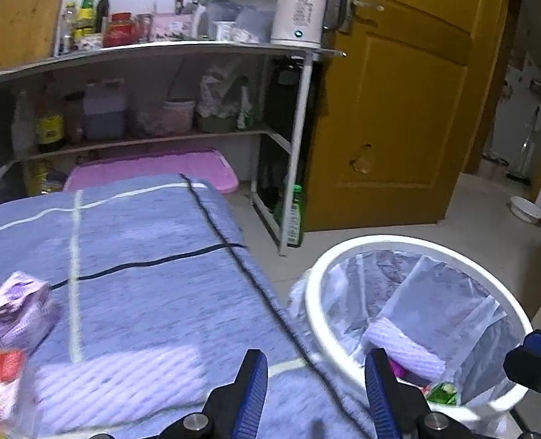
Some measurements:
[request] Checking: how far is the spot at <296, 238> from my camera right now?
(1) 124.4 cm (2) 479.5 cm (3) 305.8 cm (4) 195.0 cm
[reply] 1
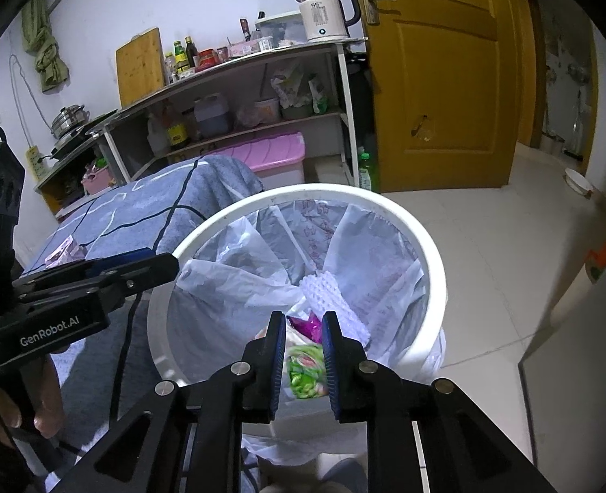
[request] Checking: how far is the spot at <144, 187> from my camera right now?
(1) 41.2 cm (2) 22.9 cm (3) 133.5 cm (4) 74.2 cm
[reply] 1
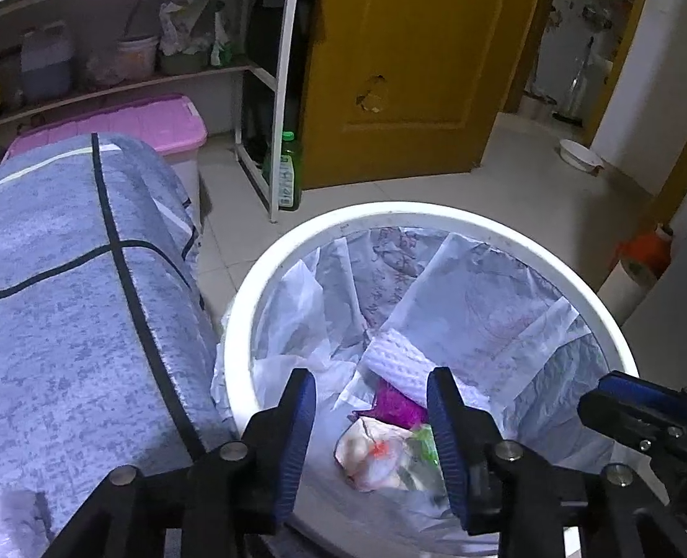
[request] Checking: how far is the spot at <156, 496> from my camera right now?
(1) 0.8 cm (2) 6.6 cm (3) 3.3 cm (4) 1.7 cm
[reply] 2
